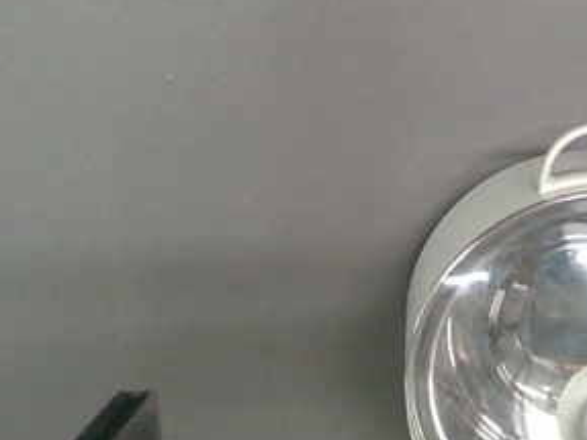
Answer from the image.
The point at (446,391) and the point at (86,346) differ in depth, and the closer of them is the point at (446,391).
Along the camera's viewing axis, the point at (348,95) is 56.4 centimetres out.
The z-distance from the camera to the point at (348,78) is 56.1 centimetres.
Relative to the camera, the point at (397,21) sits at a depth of 54.5 centimetres.
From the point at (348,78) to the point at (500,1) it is 12.1 centimetres.
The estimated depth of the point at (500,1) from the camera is 52.9 centimetres.
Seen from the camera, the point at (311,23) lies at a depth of 55.6 centimetres.
